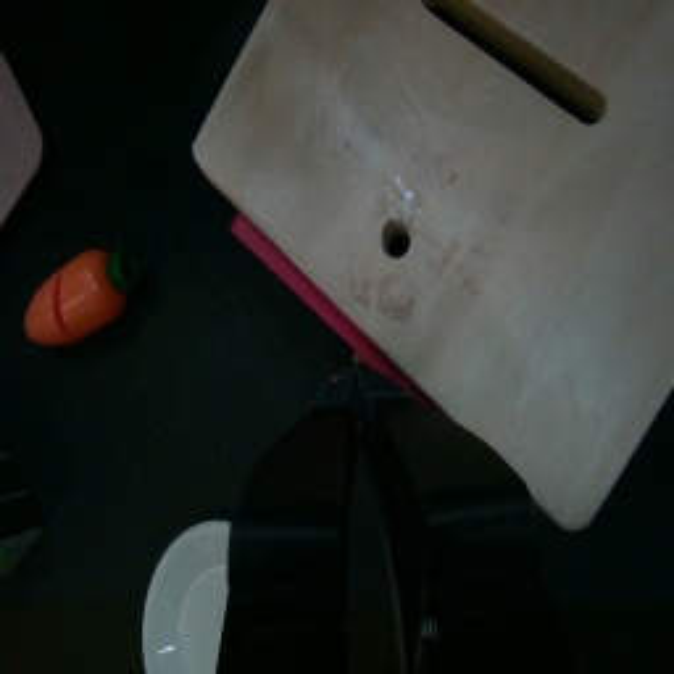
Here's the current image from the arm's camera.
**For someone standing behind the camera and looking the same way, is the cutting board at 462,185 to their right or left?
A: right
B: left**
A

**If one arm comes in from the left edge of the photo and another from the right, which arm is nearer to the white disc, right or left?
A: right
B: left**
B

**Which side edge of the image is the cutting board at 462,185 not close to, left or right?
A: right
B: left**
B

